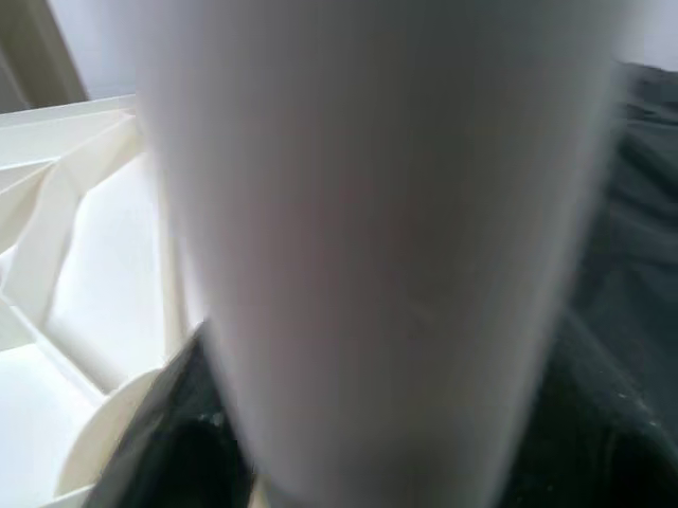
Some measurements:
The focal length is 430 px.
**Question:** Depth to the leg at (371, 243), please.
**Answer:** 2.3 inches from the camera.

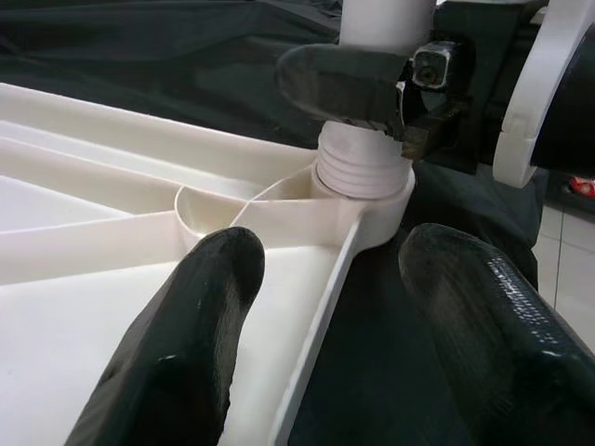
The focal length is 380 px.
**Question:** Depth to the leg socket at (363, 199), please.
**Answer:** 6.9 inches from the camera.

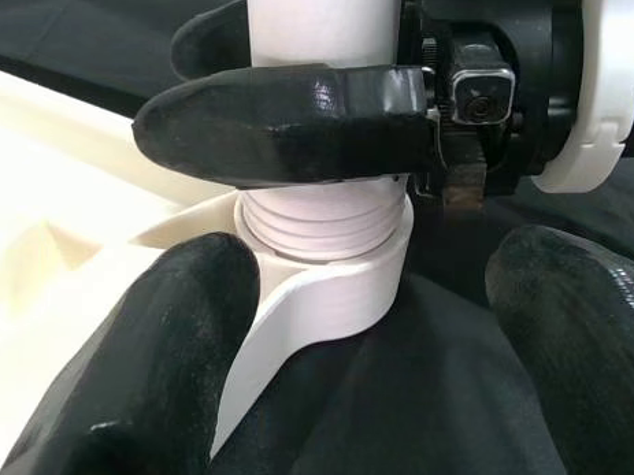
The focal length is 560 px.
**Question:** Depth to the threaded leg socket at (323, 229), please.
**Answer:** 5.4 inches from the camera.

